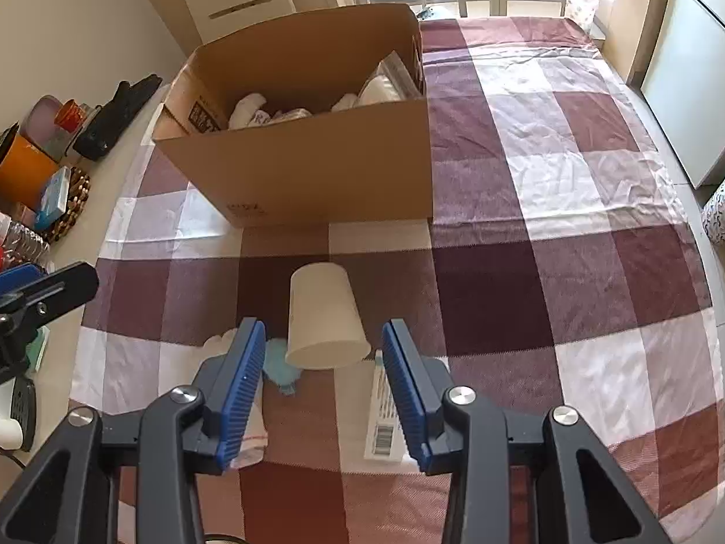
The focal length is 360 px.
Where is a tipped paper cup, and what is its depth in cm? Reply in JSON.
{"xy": [325, 318], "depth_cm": 26.8}
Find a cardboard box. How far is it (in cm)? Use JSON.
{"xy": [328, 173], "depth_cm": 29.7}
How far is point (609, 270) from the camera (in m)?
0.256
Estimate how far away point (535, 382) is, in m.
0.240
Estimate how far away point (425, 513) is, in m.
0.213
